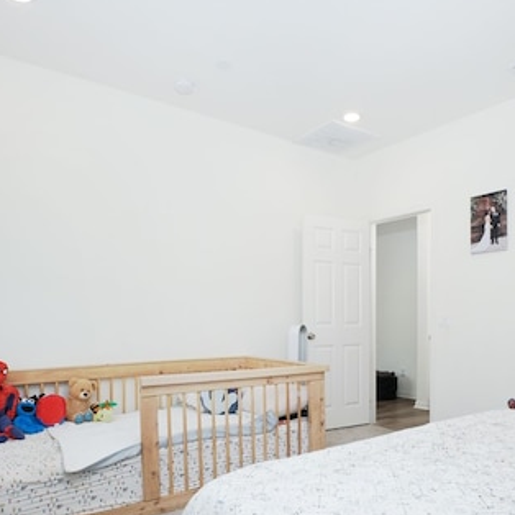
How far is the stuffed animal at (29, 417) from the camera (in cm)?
277.6
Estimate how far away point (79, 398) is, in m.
3.002
